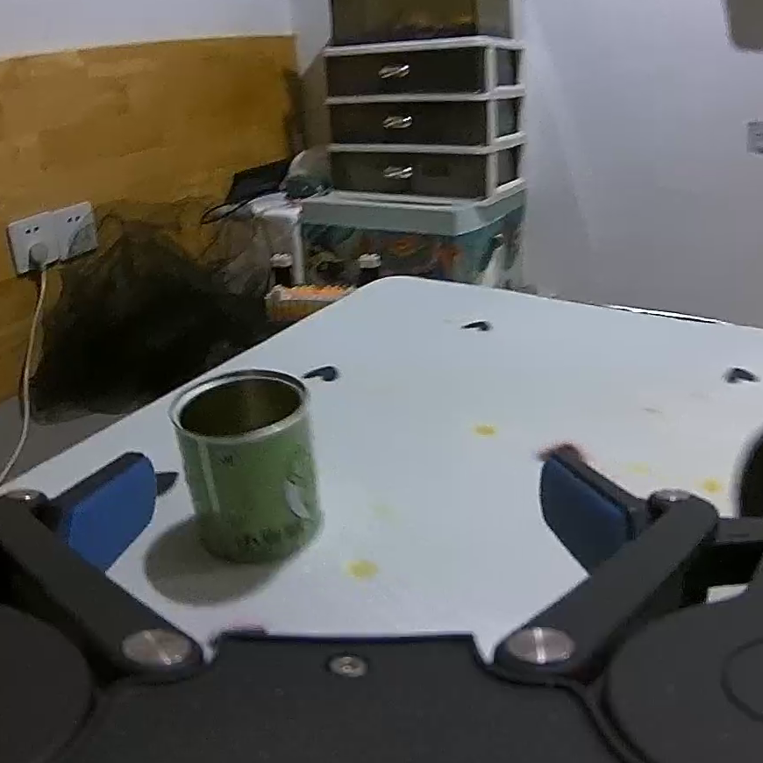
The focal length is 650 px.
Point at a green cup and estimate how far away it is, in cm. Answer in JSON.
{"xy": [248, 465], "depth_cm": 30.4}
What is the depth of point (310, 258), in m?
1.22
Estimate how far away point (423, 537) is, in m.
0.34
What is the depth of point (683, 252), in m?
1.10
